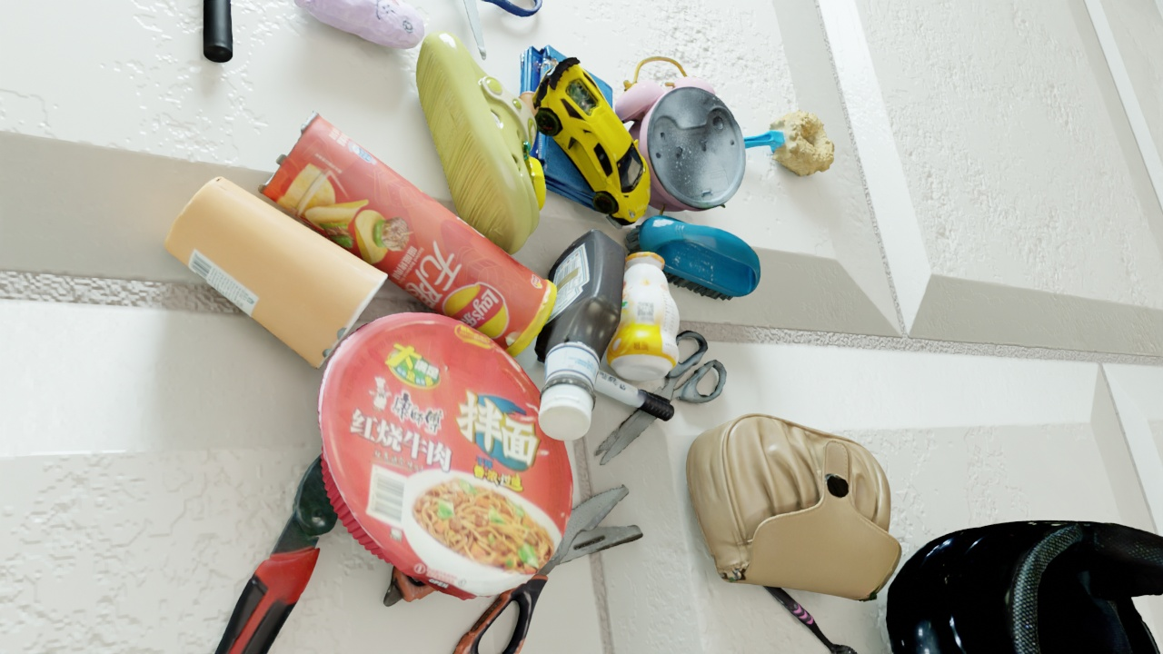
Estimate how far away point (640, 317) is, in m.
0.689
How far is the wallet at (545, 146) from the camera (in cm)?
75.8
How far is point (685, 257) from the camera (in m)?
0.755
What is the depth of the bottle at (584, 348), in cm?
63.2
